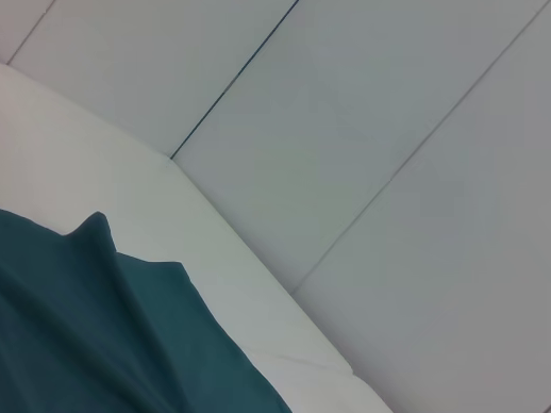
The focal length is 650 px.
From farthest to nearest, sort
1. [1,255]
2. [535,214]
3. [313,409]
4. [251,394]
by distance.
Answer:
1. [535,214]
2. [313,409]
3. [251,394]
4. [1,255]

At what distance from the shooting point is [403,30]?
1113 millimetres

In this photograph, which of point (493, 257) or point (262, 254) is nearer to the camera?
point (493, 257)

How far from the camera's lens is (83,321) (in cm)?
48.3

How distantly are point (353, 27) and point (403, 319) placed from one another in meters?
0.527

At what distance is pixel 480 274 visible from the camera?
946mm

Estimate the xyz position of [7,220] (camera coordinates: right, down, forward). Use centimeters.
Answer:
(-22.3, 1.2, 53.4)

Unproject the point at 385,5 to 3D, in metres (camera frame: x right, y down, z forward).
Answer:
(0.191, -0.349, 1.145)

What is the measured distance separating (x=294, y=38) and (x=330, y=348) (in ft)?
1.958

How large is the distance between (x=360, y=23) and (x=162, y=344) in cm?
81.5

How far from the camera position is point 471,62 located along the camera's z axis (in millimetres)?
1037

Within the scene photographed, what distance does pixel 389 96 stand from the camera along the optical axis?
109.6cm

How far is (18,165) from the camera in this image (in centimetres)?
67.2

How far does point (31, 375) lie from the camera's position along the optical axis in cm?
38.9

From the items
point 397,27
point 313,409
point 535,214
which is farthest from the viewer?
point 397,27

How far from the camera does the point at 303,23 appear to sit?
4.039ft

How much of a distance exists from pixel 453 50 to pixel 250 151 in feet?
1.296

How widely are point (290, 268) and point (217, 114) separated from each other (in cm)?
36.8

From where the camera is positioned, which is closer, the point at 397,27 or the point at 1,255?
the point at 1,255

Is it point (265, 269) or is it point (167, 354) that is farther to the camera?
point (265, 269)

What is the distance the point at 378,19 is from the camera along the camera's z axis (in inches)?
45.11

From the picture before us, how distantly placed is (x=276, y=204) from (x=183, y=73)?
30.2 centimetres

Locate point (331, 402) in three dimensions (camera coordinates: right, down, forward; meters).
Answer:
(0.064, 0.226, 0.754)
